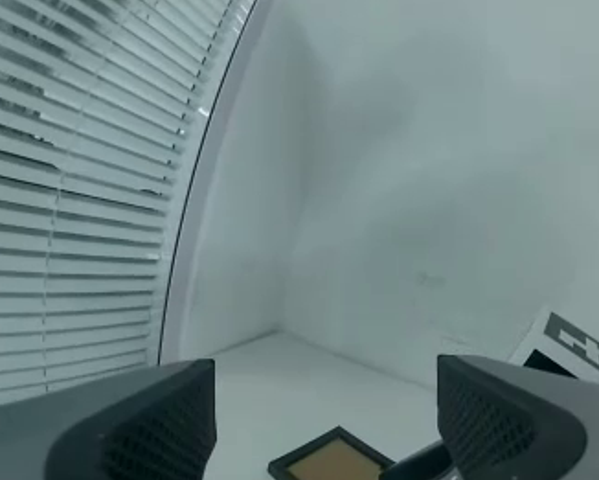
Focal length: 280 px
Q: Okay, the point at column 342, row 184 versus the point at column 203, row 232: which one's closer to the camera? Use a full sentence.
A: Of the point at column 342, row 184 and the point at column 203, row 232, the one in front from the camera's view is the point at column 203, row 232.
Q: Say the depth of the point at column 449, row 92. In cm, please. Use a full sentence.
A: In this image, the depth of the point at column 449, row 92 is roughly 48.4 centimeters.
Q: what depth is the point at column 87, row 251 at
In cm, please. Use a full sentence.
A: Measured from the camera, the point at column 87, row 251 is 29.9 centimeters away.
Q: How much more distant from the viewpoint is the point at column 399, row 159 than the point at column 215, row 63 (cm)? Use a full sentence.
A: The extra depth of the point at column 399, row 159 over the point at column 215, row 63 is 16.4 centimeters.
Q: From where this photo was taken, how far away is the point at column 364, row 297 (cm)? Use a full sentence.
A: The camera is separated from the point at column 364, row 297 by 55.5 centimeters.
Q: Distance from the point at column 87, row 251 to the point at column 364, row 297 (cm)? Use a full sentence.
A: Measured point to point, the point at column 364, row 297 and the point at column 87, row 251 are 47.6 centimeters apart.
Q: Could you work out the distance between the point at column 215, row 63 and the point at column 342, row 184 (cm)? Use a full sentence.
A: From the point at column 215, row 63 to the point at column 342, row 184 it is 34.7 centimeters.
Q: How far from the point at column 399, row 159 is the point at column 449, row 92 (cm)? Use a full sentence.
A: Taking depth into account, the point at column 449, row 92 and the point at column 399, row 159 are 18.4 centimeters apart.
